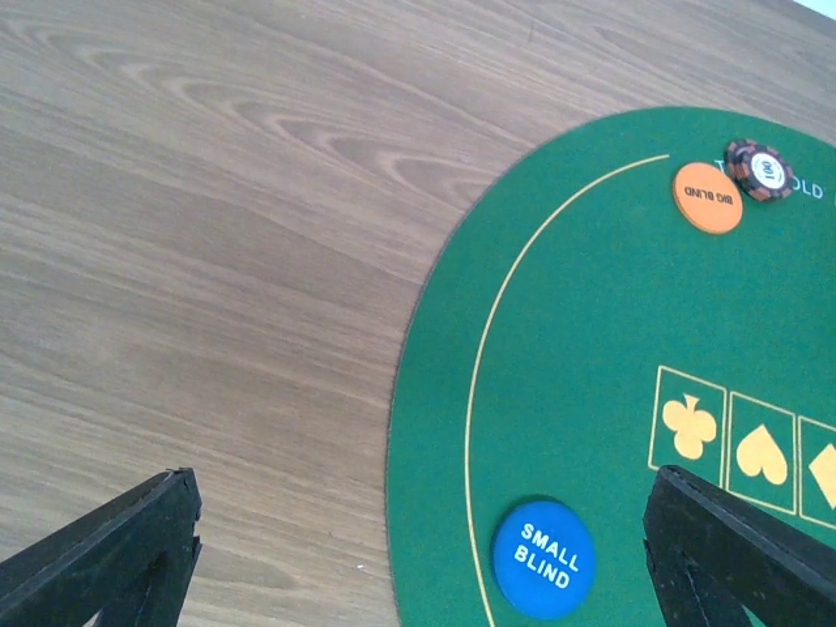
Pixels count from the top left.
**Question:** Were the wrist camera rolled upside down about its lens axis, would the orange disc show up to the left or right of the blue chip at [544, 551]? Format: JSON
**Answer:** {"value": "left"}

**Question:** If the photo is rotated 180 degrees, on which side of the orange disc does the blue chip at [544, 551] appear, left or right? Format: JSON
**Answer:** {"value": "right"}

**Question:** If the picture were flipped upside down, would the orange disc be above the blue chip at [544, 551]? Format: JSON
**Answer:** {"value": "no"}

